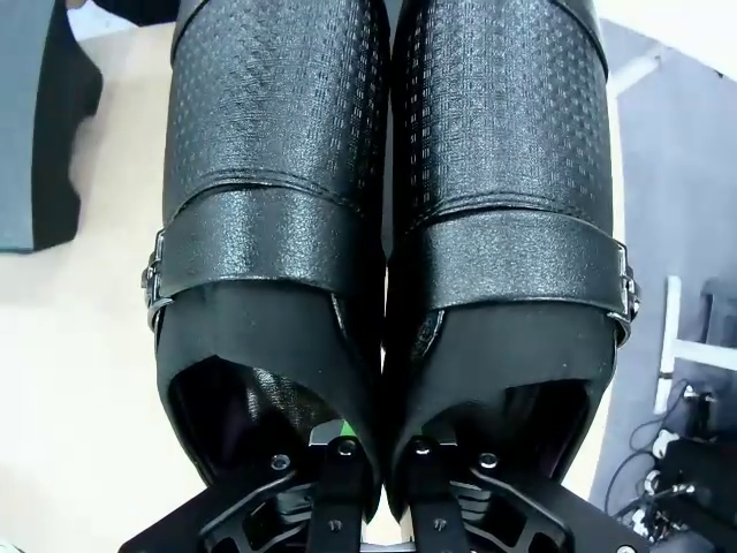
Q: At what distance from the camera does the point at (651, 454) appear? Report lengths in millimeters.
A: 1158 millimeters.
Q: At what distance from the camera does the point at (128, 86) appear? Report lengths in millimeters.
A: 315 millimeters.
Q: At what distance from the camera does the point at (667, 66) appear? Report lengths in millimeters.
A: 1161 millimeters.
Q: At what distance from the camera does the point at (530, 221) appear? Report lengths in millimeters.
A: 101 millimeters.
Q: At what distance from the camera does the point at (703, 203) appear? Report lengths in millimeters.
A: 1165 millimeters.
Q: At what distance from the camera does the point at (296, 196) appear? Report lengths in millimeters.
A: 107 millimeters.
